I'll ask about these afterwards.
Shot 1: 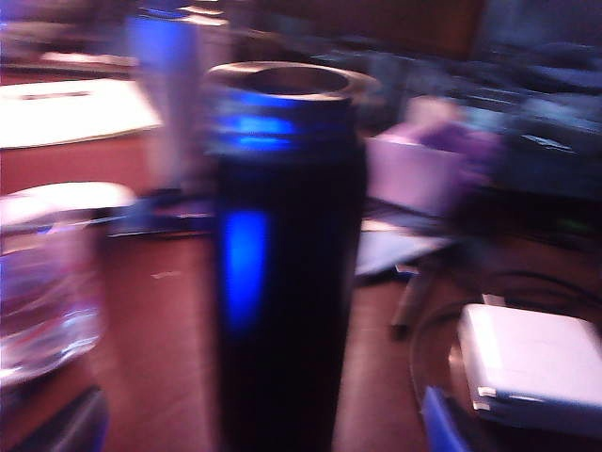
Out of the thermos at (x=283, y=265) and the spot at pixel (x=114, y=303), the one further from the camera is the spot at pixel (x=114, y=303).
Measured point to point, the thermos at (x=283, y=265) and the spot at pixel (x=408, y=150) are 30.2 centimetres apart.
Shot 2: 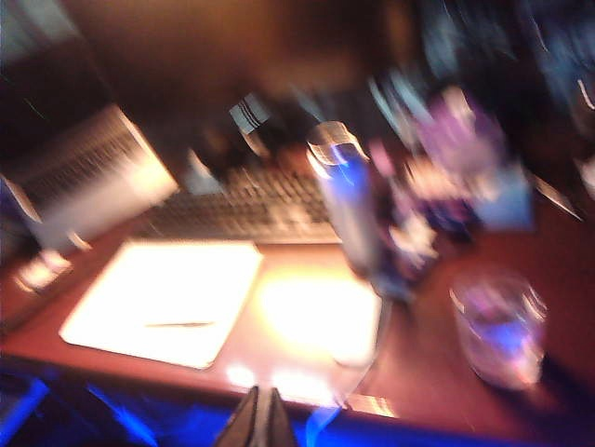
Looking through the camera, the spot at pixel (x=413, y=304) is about 57.0 centimetres away.
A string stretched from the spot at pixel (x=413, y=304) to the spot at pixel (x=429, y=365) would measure 9.2 centimetres.
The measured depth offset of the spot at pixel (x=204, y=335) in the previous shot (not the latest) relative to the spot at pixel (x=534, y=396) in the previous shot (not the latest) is 6.1 centimetres.
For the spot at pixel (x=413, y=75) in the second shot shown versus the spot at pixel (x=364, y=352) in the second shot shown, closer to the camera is the spot at pixel (x=364, y=352) in the second shot shown.
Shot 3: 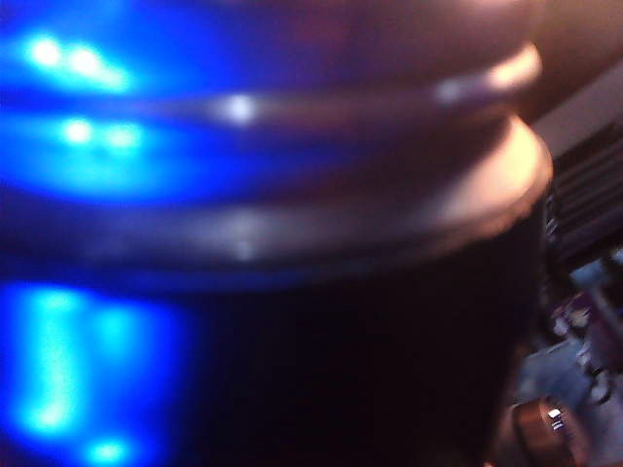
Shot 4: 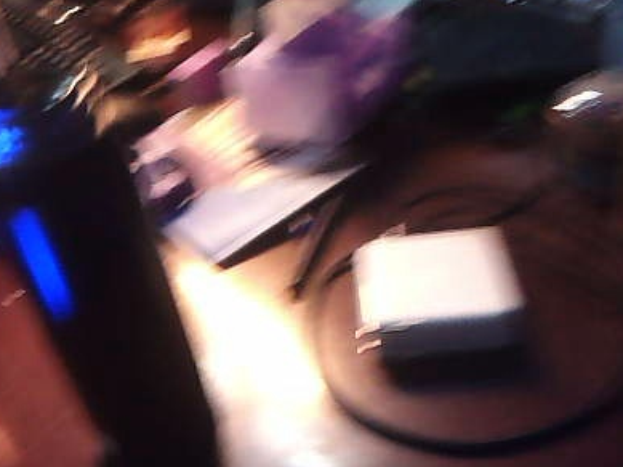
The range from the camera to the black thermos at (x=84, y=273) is 28.6 centimetres.
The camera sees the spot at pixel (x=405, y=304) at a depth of 39.7 centimetres.
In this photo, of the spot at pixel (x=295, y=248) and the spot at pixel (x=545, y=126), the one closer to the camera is the spot at pixel (x=295, y=248).
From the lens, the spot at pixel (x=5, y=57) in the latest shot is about 56.5 centimetres away.
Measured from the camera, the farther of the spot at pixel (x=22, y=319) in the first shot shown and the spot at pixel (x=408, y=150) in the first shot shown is the spot at pixel (x=408, y=150) in the first shot shown.
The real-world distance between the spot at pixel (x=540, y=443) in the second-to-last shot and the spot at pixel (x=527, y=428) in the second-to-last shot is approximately 1.4 centimetres.
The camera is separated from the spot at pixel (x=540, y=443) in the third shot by 37.9 centimetres.
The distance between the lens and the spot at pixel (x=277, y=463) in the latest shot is 35.5 centimetres.
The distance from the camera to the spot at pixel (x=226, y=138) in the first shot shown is 13.3 centimetres.
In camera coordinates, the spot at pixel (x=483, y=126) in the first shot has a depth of 66.8 centimetres.
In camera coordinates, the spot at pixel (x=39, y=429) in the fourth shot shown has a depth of 39.2 centimetres.
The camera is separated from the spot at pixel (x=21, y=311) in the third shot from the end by 80.3 centimetres.
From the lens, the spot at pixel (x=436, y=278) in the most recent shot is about 41.1 centimetres away.
